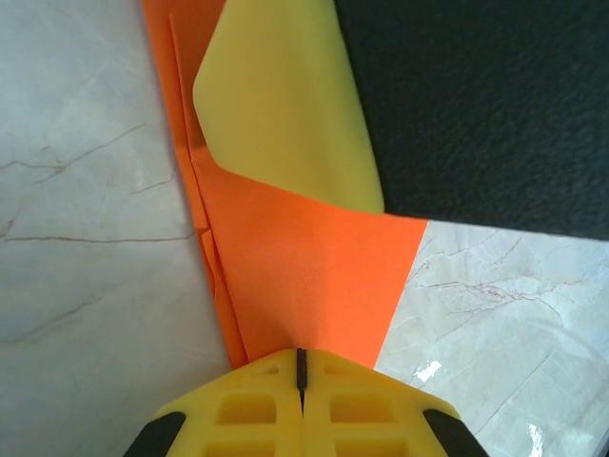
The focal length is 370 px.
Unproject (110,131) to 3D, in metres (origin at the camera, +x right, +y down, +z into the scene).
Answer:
(-0.035, -0.018, 0.069)

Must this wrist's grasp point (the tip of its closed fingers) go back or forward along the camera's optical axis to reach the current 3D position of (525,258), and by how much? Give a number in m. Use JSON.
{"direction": "forward", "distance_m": 0.072}

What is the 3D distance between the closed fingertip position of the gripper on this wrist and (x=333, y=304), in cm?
1.9

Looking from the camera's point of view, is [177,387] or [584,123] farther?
[177,387]

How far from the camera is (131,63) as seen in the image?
0.071 m

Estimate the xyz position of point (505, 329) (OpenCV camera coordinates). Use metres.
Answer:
(0.088, 0.043, 0.157)

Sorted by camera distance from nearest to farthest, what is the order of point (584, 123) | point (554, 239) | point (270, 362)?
point (584, 123) < point (270, 362) < point (554, 239)

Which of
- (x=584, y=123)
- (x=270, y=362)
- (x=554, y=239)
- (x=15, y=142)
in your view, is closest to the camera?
(x=584, y=123)

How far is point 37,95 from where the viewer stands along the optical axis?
0.206 ft

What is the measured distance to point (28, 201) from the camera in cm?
6.3

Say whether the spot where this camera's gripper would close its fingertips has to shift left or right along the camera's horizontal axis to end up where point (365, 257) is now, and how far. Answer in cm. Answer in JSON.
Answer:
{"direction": "right", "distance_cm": 1.8}

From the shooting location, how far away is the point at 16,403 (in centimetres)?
6.3

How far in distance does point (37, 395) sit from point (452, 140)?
77mm

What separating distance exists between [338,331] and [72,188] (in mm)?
72

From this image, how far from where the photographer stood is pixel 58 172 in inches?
2.55

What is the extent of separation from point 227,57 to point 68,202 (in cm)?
3.9

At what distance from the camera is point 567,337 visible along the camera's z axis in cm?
19.5

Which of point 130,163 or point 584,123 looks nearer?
point 584,123

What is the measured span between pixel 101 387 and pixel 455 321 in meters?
0.115

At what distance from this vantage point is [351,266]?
0.104m

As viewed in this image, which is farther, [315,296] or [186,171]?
[315,296]

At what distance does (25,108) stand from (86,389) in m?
0.051

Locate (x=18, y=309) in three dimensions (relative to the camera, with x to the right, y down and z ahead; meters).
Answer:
(-0.047, 0.014, 0.063)

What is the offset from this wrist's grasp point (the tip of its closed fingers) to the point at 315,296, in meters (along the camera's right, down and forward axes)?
(0.003, -0.018, 0.005)

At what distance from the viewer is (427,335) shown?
0.416 feet

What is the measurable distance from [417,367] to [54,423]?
10.2 centimetres

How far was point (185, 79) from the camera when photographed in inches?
2.95
